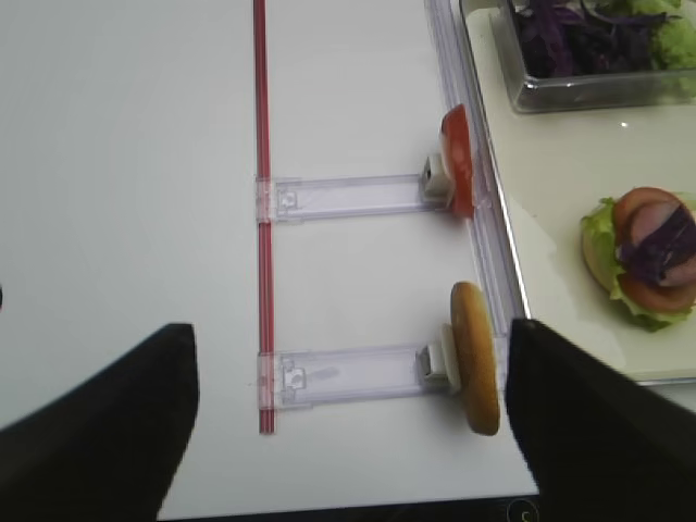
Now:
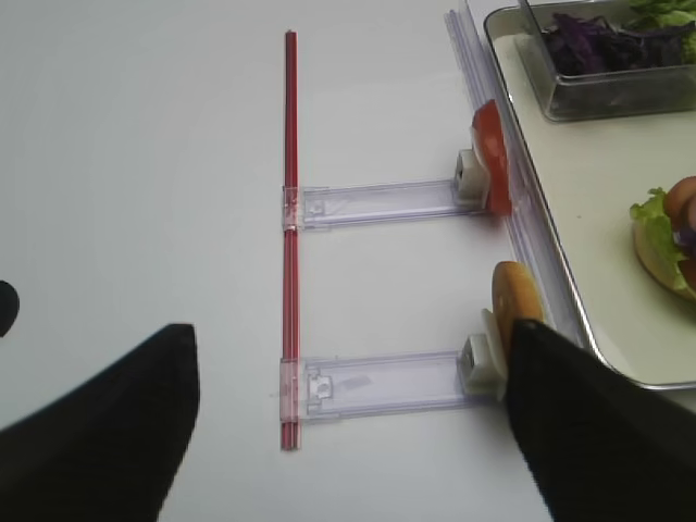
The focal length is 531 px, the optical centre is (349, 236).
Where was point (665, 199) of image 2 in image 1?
[613, 208]
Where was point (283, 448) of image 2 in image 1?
[261, 433]
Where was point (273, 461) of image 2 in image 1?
[252, 445]
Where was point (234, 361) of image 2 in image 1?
[215, 353]
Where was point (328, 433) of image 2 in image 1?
[301, 420]
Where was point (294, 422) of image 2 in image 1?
[270, 410]
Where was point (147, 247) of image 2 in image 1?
[125, 237]
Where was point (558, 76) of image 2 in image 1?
[526, 76]
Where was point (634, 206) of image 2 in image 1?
[585, 217]
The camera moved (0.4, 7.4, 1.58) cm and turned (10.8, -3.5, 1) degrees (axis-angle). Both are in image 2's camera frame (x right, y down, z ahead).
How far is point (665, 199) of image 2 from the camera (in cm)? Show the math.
Same point in image 1: (613, 208)
Lens distortion: small
Corrected for the turn = (613, 208) rotated by (-10.8, 3.5, -1) degrees = (657, 304)
Parallax in y = 304 - 199 = 105 px
Pixels from centre = 304 - 236 = 68 px
Depth = (focal length * move down - pixels from centre * move ahead) / parallax = (531 * 7.4 - 68 * 1.58) / 105 = (3929.4 - 107.44) / 105 = 3821.96 / 105 = 36.4 cm
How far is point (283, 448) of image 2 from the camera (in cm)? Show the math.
Same point in image 1: (261, 433)
Lens distortion: small
Corrected for the turn = (261, 433) rotated by (-10.8, 3.5, -1) degrees = (292, 556)
Parallax in y = 556 - 448 = 108 px
Pixels from centre = 556 - 236 = 320 px
Depth = (focal length * move down - pixels from centre * move ahead) / parallax = (531 * 7.4 - 320 * 1.58) / 108 = (3929.4 - 505.6) / 108 = 3423.8 / 108 = 31.7 cm
